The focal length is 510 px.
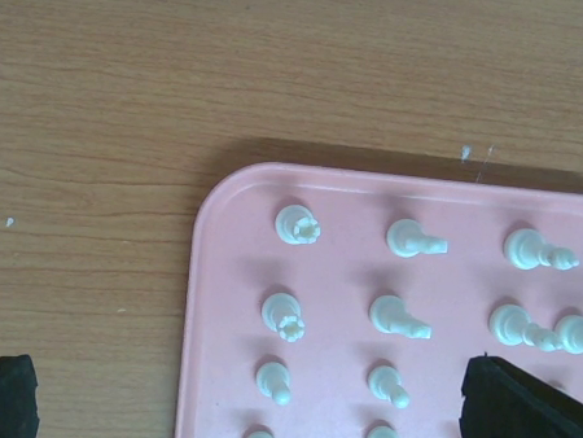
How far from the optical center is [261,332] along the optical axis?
236 mm

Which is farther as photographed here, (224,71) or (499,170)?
(499,170)

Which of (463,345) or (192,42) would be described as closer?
(192,42)

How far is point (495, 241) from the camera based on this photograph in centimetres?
25.7

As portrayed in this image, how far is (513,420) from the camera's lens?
0.269 ft

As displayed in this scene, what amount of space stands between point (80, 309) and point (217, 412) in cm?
7.9

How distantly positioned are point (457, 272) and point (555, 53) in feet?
0.386

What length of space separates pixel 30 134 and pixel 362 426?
20.6 centimetres

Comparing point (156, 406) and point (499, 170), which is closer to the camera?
point (156, 406)

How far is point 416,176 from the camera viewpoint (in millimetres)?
248

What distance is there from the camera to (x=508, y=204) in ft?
0.836

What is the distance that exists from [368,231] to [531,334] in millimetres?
87

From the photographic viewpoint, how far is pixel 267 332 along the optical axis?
0.778 ft

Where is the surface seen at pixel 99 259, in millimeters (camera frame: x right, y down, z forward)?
(-86, 18, 220)

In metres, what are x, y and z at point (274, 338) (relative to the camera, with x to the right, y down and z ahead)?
(-0.009, 0.056, 0.238)

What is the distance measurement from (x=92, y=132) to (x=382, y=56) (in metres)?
0.137

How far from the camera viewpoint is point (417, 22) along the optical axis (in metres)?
0.240

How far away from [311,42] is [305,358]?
147 millimetres

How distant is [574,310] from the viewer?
27.0cm

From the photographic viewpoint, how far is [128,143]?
218 millimetres

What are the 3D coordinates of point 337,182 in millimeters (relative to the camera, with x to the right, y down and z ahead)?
(20, -17, 232)
